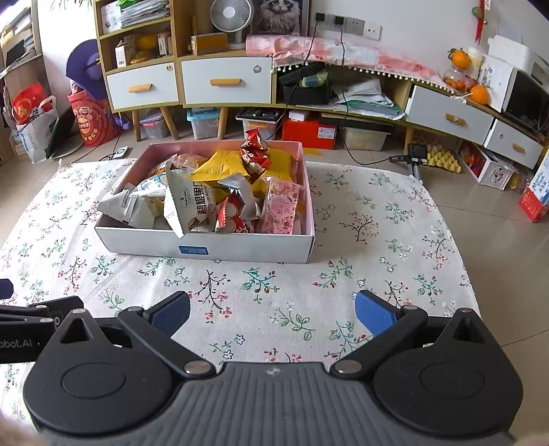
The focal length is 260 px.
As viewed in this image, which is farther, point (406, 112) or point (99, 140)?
point (99, 140)

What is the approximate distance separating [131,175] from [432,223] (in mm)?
455

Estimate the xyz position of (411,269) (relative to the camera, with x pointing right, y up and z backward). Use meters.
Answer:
(0.171, -0.045, -0.279)

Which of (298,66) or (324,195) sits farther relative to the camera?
(298,66)

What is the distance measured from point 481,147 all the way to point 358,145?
2.361 feet

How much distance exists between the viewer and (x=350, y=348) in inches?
8.58

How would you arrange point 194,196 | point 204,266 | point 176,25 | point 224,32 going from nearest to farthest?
1. point 194,196
2. point 204,266
3. point 176,25
4. point 224,32

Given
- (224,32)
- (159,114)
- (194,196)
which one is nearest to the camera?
(194,196)

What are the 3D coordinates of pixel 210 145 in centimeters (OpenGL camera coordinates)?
(-9.9, 13.9, -38.1)

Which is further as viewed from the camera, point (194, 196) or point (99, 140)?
point (99, 140)

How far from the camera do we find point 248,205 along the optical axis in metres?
0.27

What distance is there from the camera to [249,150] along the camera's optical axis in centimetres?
31.5

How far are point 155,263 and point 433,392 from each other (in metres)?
0.29

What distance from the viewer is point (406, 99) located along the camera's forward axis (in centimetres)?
83.3

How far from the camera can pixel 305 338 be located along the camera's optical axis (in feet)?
0.74

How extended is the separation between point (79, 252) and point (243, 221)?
244mm

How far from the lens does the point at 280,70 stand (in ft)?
2.69

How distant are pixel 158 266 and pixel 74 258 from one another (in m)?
0.14

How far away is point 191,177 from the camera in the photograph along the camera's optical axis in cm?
30.5

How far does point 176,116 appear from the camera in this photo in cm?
106.8

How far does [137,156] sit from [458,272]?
123.1 centimetres

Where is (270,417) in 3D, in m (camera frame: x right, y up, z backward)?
(0.000, -0.036, -0.041)

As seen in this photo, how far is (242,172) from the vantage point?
0.990ft
